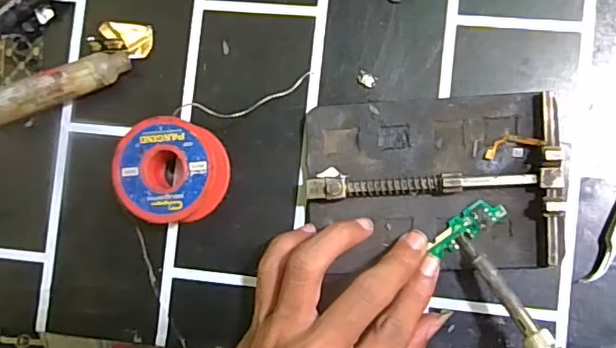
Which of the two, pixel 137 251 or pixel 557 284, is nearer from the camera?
pixel 557 284

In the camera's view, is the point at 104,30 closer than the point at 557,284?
No

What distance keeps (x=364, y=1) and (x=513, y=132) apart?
0.352 ft

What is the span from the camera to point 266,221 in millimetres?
312

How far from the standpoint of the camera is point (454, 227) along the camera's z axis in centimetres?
29.0

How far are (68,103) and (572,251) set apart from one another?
28.8 cm

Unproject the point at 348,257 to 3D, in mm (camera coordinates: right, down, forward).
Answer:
(21, 43, 293)

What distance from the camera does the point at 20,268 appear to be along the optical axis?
32.9cm

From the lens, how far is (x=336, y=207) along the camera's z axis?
0.301 metres

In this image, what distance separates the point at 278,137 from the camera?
0.316m

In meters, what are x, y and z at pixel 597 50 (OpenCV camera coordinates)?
(0.151, -0.064, 0.295)

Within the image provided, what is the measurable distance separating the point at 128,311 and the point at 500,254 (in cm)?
20.3

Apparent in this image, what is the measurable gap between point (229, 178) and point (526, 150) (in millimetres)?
158

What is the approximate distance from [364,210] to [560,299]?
111 mm

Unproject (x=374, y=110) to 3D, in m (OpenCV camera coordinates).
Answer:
(0.035, -0.033, 0.301)

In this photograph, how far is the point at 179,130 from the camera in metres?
0.298

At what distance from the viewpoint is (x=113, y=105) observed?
0.333 metres

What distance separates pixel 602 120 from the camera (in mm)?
289

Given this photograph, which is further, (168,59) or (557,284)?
(168,59)

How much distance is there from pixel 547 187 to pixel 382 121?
3.49 inches

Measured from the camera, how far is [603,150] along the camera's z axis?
0.288 meters
